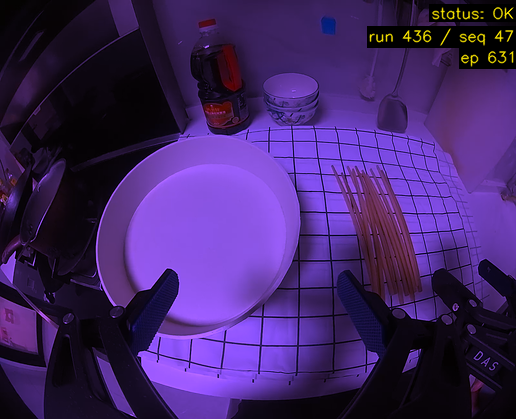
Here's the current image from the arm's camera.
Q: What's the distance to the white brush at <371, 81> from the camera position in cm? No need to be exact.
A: roughly 34 centimeters
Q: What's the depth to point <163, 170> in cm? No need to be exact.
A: roughly 32 centimeters
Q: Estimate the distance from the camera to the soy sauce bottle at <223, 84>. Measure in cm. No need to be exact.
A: roughly 31 centimeters
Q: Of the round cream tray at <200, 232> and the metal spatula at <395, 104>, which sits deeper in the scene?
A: the metal spatula
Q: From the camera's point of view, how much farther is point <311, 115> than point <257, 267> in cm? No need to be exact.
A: roughly 12 centimeters
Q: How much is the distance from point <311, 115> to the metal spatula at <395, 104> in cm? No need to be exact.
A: roughly 22 centimeters
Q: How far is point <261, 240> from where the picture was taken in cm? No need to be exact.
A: roughly 26 centimeters
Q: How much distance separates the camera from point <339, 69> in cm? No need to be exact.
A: roughly 35 centimeters
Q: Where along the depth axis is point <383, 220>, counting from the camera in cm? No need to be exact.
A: roughly 28 centimeters
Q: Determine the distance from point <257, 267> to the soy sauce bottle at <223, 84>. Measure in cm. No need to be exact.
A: roughly 33 centimeters
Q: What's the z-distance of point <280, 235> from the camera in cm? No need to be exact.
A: roughly 26 centimeters
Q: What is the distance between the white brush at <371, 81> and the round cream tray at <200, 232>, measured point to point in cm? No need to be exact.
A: roughly 51 centimeters
